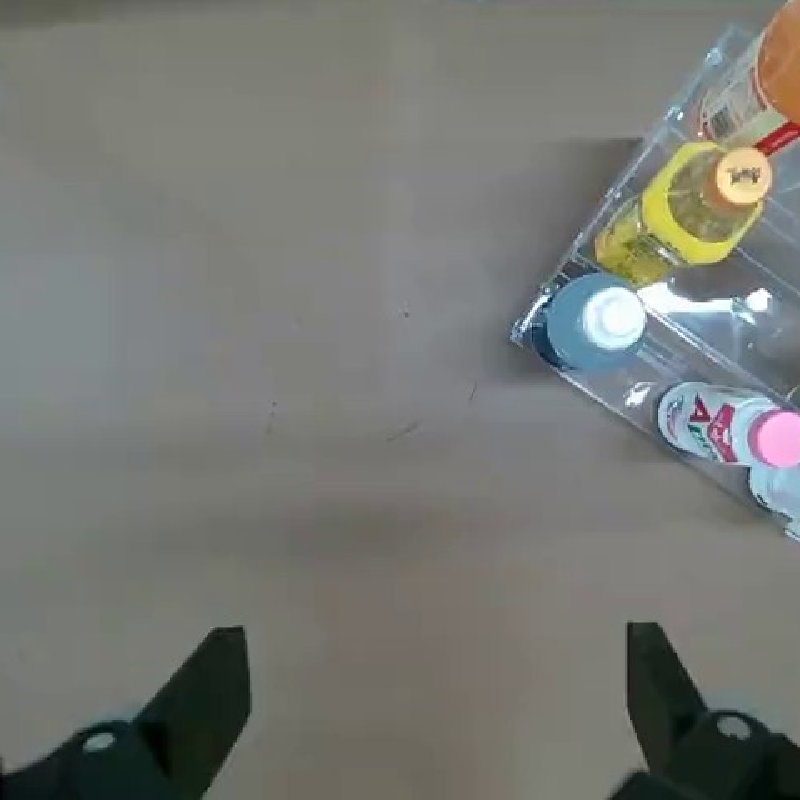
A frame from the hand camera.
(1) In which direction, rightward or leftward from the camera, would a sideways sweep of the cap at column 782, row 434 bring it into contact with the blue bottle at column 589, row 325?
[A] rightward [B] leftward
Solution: B
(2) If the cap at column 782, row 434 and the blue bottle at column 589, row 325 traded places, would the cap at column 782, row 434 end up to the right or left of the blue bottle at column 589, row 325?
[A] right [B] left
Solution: B
